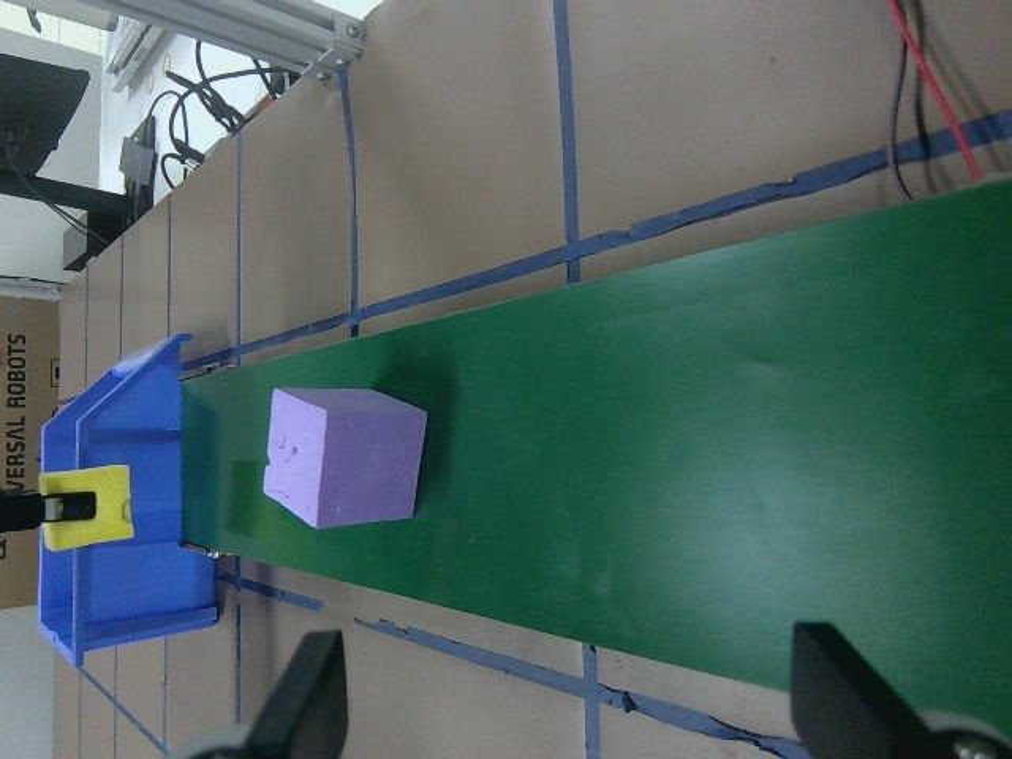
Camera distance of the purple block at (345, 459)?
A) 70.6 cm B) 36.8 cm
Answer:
B) 36.8 cm
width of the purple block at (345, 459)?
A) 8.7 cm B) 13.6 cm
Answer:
A) 8.7 cm
